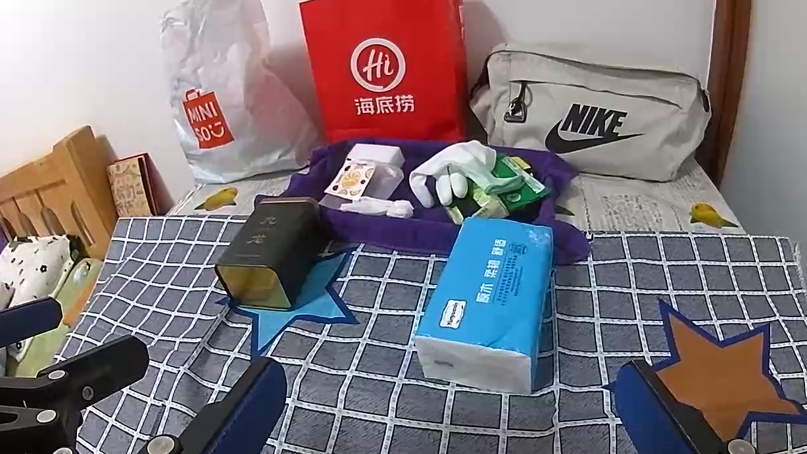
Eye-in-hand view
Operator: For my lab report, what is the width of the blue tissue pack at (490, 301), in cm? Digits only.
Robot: 8.6
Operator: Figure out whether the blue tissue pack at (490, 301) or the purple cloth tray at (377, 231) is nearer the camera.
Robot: blue tissue pack
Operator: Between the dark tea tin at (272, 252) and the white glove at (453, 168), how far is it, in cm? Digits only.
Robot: 22.6
